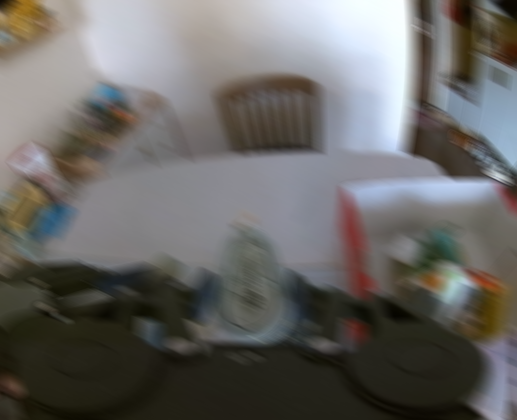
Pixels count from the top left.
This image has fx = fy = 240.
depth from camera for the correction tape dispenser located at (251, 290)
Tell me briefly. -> About 12.8cm from the camera.
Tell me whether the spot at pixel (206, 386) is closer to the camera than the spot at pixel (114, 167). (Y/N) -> Y
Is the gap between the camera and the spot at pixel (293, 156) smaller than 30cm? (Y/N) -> N
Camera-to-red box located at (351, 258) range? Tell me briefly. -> It's about 26.8cm away.
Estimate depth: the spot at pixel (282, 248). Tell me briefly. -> Close to 36.8cm.
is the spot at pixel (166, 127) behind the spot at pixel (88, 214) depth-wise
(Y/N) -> Y
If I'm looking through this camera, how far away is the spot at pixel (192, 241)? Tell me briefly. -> It's about 41.2cm away.
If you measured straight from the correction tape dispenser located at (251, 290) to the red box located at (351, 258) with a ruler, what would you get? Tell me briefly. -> roughly 18.3cm
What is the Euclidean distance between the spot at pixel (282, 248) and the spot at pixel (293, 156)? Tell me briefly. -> Approximately 25.1cm.
